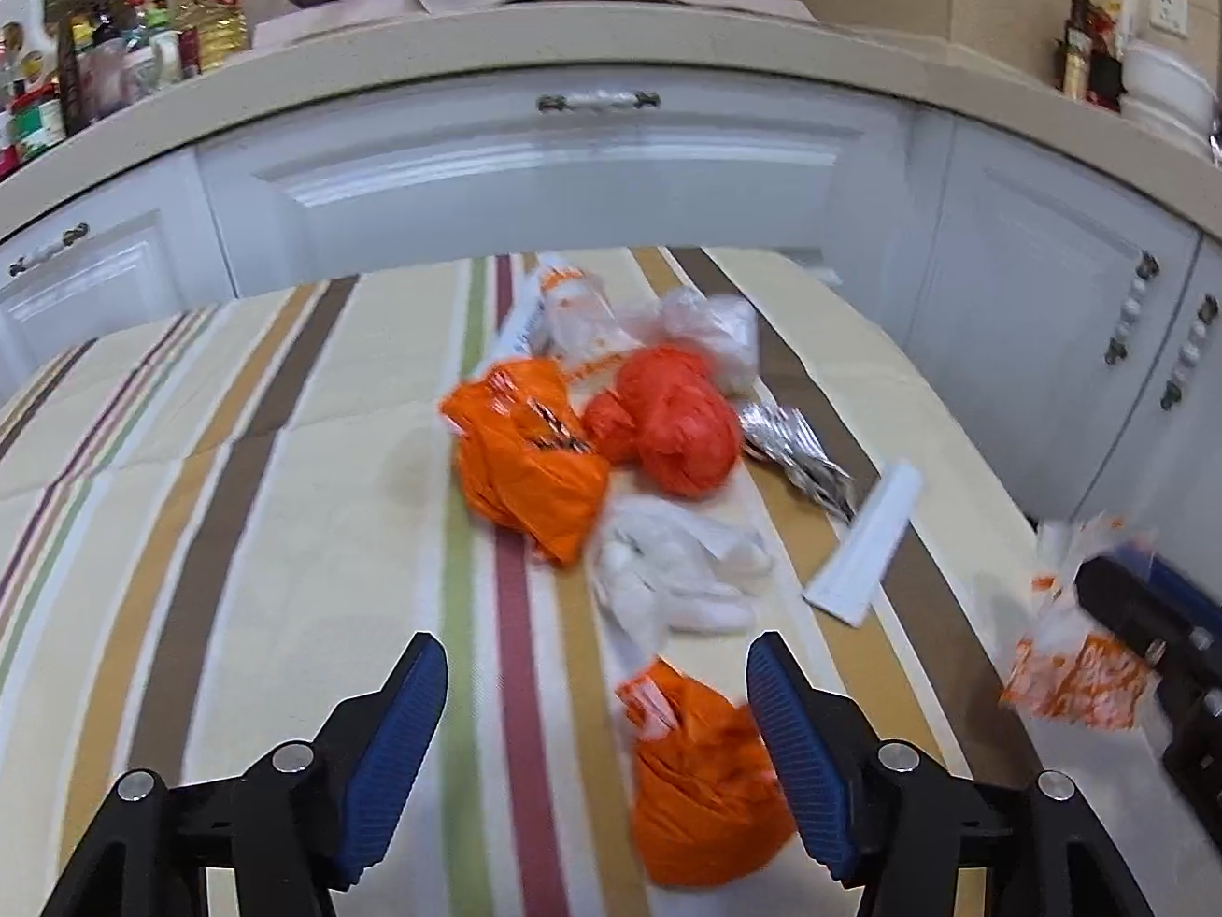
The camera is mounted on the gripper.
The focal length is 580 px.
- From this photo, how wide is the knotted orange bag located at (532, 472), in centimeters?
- About 4.9 cm.
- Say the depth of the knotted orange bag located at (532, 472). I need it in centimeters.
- About 18.8 cm.
